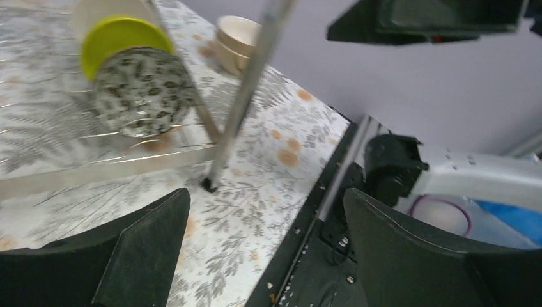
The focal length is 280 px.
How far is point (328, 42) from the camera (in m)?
0.649
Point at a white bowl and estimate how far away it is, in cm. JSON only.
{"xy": [232, 22], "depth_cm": 55.0}
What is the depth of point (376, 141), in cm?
39.9
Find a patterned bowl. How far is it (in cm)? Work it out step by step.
Pixel: (144, 92)
Edge pixels: (95, 108), (190, 76)
Apparent span = √((190 - 95)² + (108 - 76)²) = 100 px
Actual span ≈ 11.8 cm
Depth = focal length × actual span / apparent span = 280 × 11.8 / 100 = 33.0 cm
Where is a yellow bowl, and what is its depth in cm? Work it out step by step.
Pixel: (123, 32)
Edge pixels: (81, 54), (159, 28)
Apparent span = √((159 - 81)² + (54 - 28)²) = 82 px
Actual span ≈ 9.2 cm
Depth = focal length × actual span / apparent span = 280 × 9.2 / 82 = 31.4 cm
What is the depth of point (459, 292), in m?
0.060
